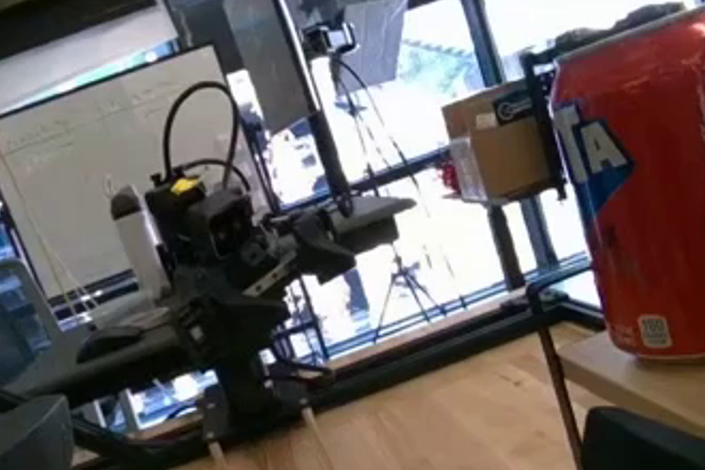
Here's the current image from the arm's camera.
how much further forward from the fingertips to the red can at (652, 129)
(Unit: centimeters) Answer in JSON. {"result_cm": 14.7}
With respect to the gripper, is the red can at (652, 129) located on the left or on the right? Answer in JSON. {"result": "right"}
